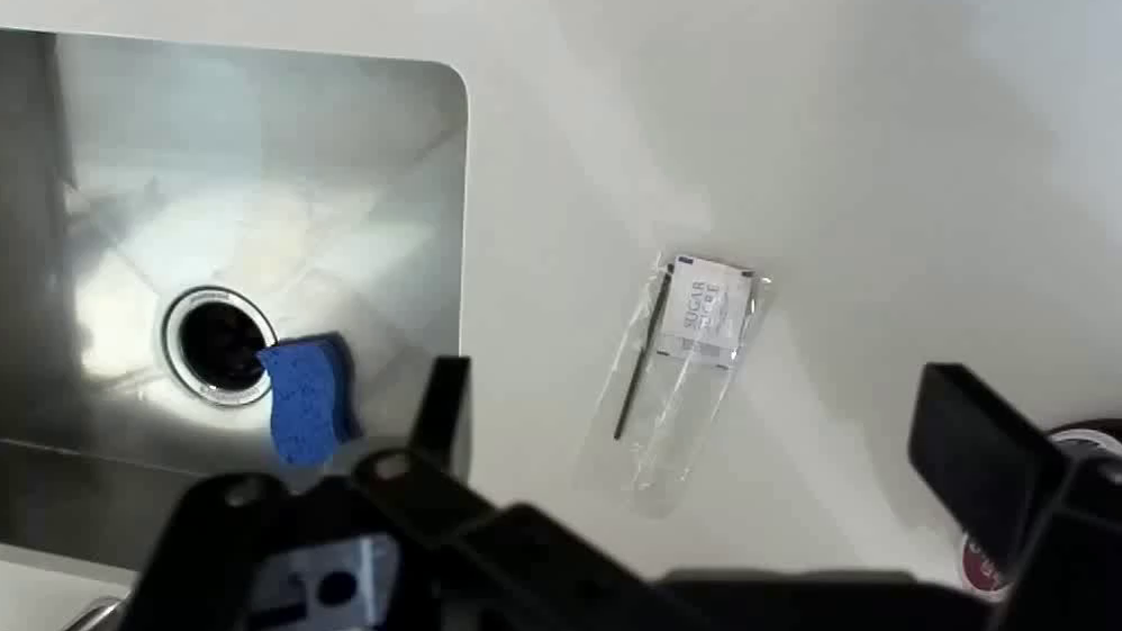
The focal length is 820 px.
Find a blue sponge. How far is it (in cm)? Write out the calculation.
Position in the image: (306, 403)
Edges: (271, 408), (351, 395)
Size in pixels = √((351 - 271)² + (408 - 395)²) = 81 px
Physical size ≈ 7.4 cm
Distance from the camera = focal length · physical size / size in pixels = 820 · 7.4 / 81 = 74.9 cm
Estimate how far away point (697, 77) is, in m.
0.446
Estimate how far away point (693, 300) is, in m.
0.481
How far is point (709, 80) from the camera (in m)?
0.445
